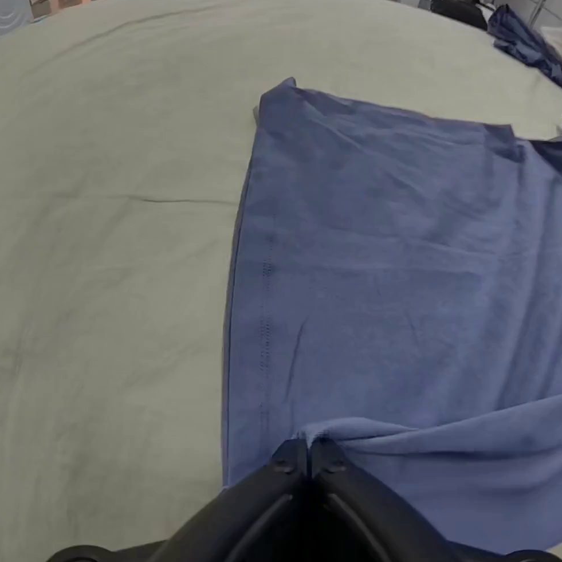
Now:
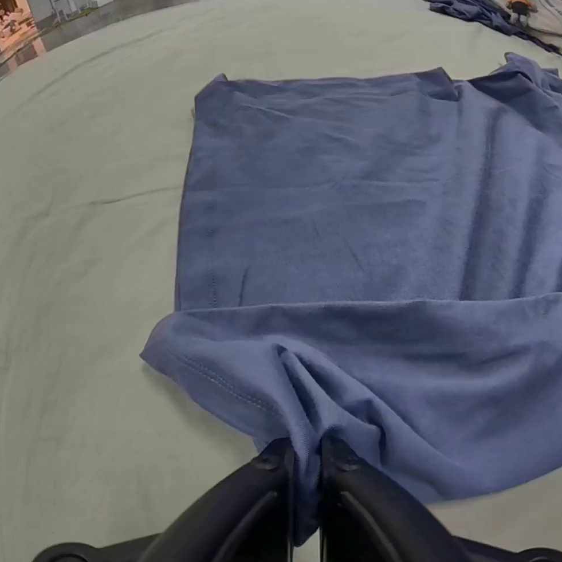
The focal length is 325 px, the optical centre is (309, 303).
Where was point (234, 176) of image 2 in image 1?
[296, 206]
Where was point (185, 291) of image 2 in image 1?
[236, 337]
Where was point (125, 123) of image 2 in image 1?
[176, 107]
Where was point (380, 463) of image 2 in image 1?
hidden
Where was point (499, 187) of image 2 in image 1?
[547, 269]
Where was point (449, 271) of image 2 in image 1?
[493, 356]
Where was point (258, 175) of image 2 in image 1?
[322, 211]
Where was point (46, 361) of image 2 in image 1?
[64, 378]
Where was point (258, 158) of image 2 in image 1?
[324, 190]
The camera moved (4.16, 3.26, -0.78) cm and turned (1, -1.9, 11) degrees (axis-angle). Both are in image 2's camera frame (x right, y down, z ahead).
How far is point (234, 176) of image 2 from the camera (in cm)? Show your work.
Match in image 1: (296, 206)
Lens distortion: too large to triangulate
Estimated depth ≈ 22.1 cm
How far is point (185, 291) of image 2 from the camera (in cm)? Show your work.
Match in image 1: (236, 337)
Lens distortion: too large to triangulate
Estimated depth ≈ 17.8 cm
